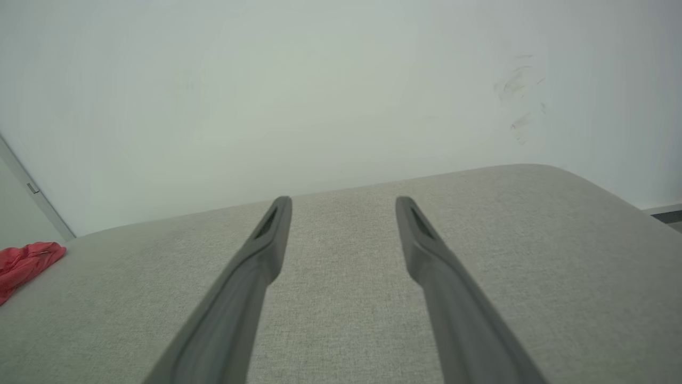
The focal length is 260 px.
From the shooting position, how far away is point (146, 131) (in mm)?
672

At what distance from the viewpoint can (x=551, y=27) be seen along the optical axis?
0.517 meters

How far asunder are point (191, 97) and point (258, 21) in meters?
0.246

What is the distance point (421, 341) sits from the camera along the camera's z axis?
0.705ft

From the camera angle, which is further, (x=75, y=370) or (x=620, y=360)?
(x=75, y=370)

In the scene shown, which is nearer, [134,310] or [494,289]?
[494,289]

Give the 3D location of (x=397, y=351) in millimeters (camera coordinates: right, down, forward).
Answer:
(47, 135, 211)

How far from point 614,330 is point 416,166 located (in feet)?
1.653

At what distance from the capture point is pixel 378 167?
2.209 ft

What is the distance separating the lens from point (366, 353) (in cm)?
21.4

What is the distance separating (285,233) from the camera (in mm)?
96

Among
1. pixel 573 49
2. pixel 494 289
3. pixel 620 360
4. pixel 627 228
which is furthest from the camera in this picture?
pixel 573 49

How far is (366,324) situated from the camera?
0.772ft

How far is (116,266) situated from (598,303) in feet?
2.014

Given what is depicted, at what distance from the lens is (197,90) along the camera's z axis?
0.618 metres

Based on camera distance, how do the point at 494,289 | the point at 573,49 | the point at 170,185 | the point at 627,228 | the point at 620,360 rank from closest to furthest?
the point at 620,360 → the point at 494,289 → the point at 627,228 → the point at 573,49 → the point at 170,185

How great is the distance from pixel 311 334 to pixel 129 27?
75.7 centimetres

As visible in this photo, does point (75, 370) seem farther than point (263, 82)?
No

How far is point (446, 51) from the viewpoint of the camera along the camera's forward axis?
1.809 ft

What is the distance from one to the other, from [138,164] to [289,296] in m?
0.699

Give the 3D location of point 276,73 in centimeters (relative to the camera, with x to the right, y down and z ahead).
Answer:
(-14.7, -26.5, 59.1)

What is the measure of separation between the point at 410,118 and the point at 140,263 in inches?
23.55

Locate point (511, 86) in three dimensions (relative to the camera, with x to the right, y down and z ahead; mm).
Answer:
(383, -229, 570)
